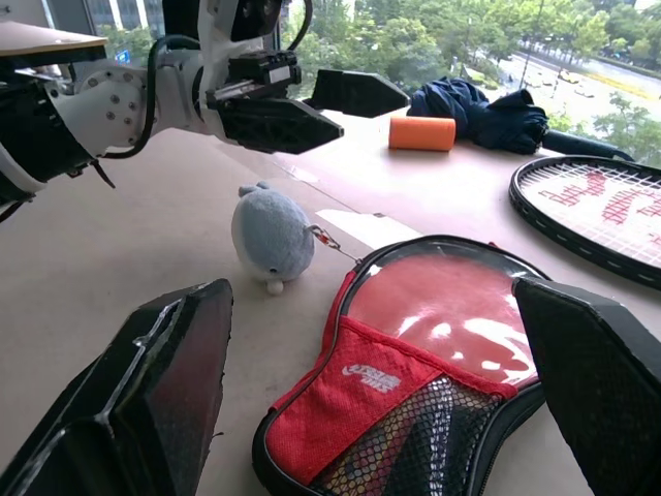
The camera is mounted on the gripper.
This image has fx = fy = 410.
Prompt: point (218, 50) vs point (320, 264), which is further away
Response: point (320, 264)

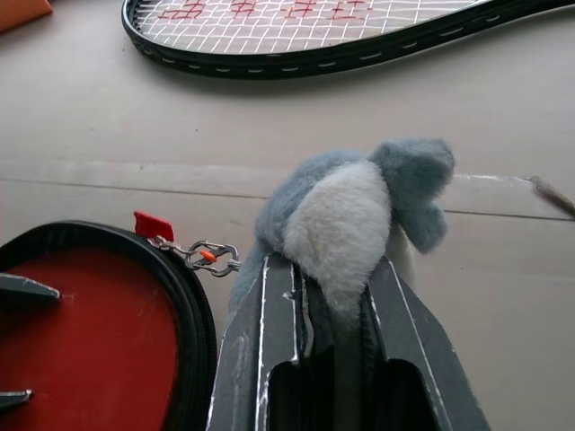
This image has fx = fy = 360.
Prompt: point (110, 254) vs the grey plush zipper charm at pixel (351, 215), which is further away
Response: point (110, 254)

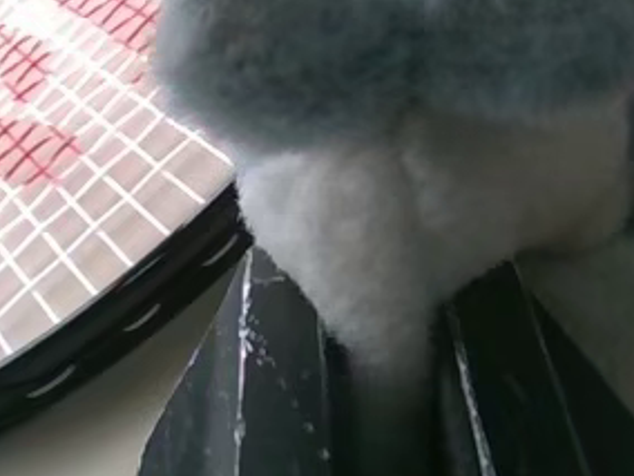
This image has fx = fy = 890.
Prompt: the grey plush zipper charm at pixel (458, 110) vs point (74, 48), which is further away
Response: point (74, 48)

